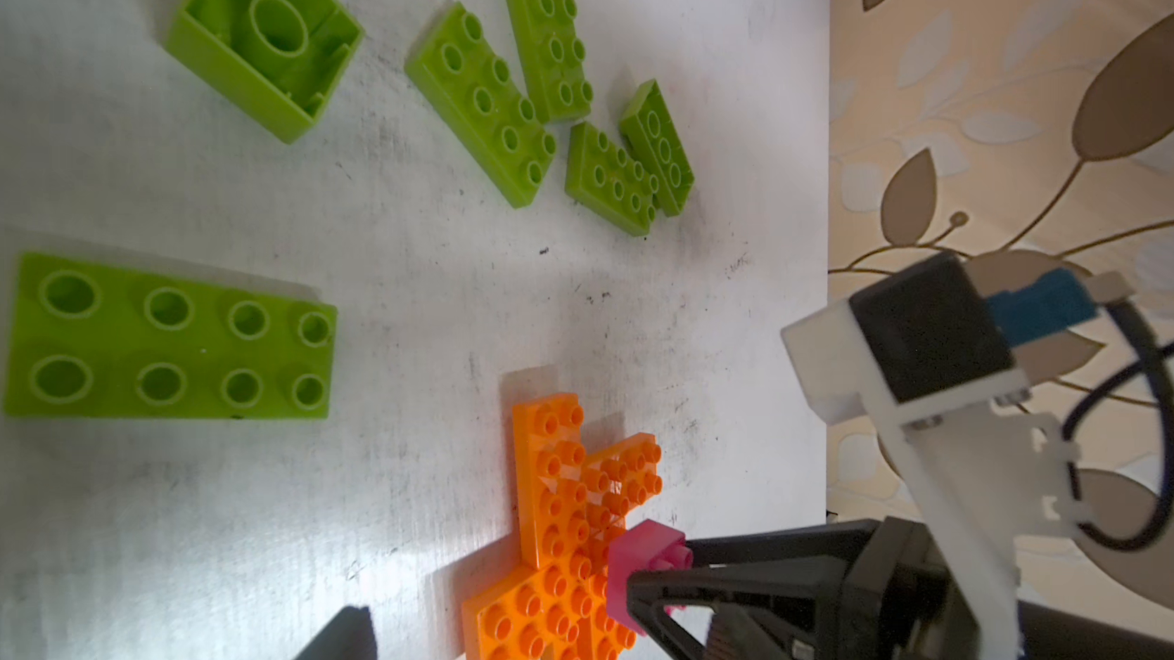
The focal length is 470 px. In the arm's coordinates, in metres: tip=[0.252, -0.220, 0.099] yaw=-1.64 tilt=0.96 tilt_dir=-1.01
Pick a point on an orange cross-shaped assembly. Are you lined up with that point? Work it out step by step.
Orange cross-shaped assembly: pixel (541, 616)
Spot straight below the gripper: (344, 540)
Gap right in the picture ≈ 0.076 m
Gap up in the picture ≈ -0.043 m
Picture right, in the arm's axes = (cos(yaw), sin(yaw)) = (cos(-1.64), sin(-1.64)) = (-0.069, -0.998)
Picture up, in the arm's axes = (-sin(yaw), cos(yaw)) = (0.998, -0.069)
Move = gap right · picture right + gap up · picture up = 0.076 · (-0.069, -0.998) + (-0.043) · (0.998, -0.069) = (-0.048, -0.073) m
New position = tip + move = (0.252, -0.220) + (-0.048, -0.073) = (0.204, -0.293) m
Distance to move = √((-0.048)² + (-0.073)²) = 0.087 m
Lined up (within 0.02 m)? 0.087 ≥ 0.02, so no
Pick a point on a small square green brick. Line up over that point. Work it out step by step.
Small square green brick: pixel (265, 33)
Spot straight below the gripper: (344, 540)
Gap right in the picture ≈ -0.032 m
Gap up in the picture ≈ 0.128 m
Picture right, in the arm's axes = (cos(yaw), sin(yaw)) = (cos(-1.64), sin(-1.64)) = (-0.069, -0.998)
Picture up, in the arm's axes = (-sin(yaw), cos(yaw)) = (0.998, -0.069)
Move = gap right · picture right + gap up · picture up = -0.032 · (-0.069, -0.998) + 0.128 · (0.998, -0.069) = (0.130, 0.023) m
New position = tip + move = (0.252, -0.220) + (0.130, 0.023) = (0.382, -0.197) m
Distance to move = √(0.130² + 0.023²) = 0.132 m
Already lined up (within 0.02 m)? 0.132 ≥ 0.02, so no
